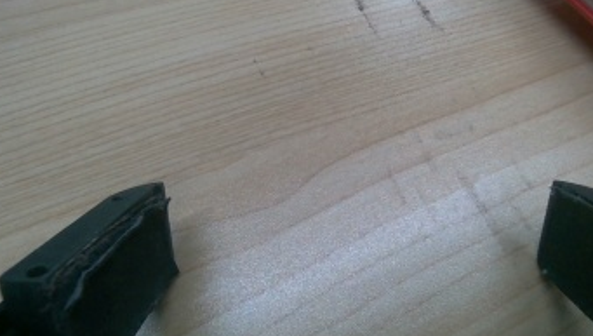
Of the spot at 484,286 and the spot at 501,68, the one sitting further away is the spot at 501,68.
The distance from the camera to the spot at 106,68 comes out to 0.130 m.
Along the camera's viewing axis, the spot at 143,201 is 0.077 m out.
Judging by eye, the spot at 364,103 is 0.118 m from the camera.
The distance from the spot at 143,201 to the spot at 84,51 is 0.086 m.
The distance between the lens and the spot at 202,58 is 0.130 m.
